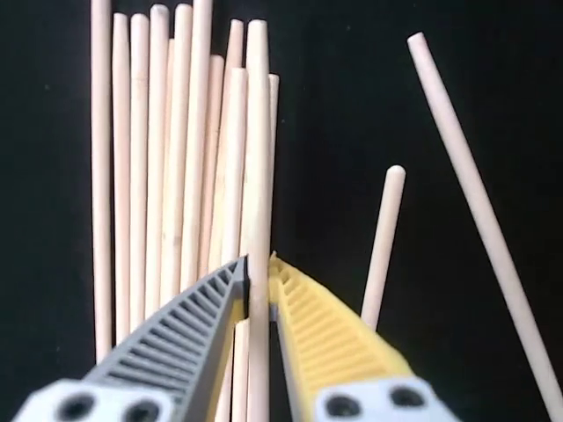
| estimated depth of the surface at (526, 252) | 14cm. |
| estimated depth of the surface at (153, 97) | 15cm. |
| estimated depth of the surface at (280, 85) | 14cm. |
